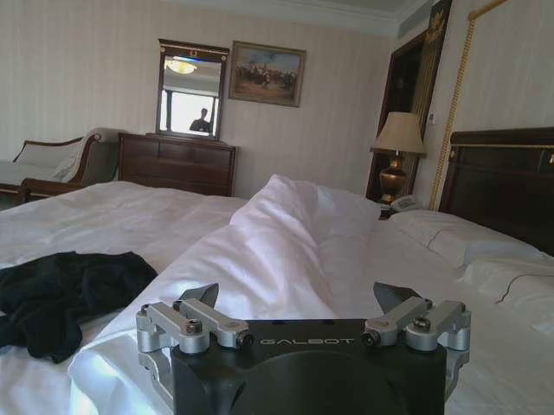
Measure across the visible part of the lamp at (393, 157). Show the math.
Physical size ~ 56.7 cm
Opposite edges: (380, 183), (416, 115)
Size in the image = sqrt((416 - 380)**2 + (183 - 115)**2) = 77 px
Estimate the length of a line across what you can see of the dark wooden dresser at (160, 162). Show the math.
Physical size ~ 112.2 cm
Opposite edges: (119, 158), (233, 170)
Size in the image = sqrt((233 - 119)**2 + (170 - 158)**2) = 115 px
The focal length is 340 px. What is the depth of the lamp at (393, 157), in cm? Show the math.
Distance from the camera = focal length * physical size / size in the image = 340 * 56.7 / 77 = 250.4 cm
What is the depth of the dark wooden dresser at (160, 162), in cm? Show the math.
Distance from the camera = focal length * physical size / size in the image = 340 * 112.2 / 115 = 331.7 cm
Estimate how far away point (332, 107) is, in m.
3.780
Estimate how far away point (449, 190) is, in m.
2.183
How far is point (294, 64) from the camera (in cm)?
366.8
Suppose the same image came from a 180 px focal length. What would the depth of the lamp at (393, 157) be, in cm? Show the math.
Distance from the camera = focal length * physical size / size in the image = 180 * 56.7 / 77 = 132.5 cm
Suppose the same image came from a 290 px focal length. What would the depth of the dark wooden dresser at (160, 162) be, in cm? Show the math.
Distance from the camera = focal length * physical size / size in the image = 290 * 112.2 / 115 = 282.9 cm
